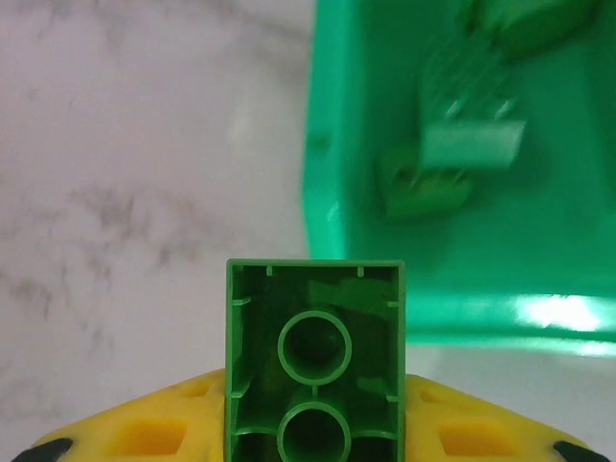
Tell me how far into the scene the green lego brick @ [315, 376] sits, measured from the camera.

7.6 cm

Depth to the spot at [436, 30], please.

20.5 cm

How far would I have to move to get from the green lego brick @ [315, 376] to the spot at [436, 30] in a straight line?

18.5 cm

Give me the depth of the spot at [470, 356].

17.6 cm

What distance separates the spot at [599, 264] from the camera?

16.9 cm

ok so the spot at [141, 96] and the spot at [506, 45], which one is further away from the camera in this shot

The spot at [141, 96]

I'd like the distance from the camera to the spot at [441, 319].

14.5 cm

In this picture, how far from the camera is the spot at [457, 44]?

16.8 cm

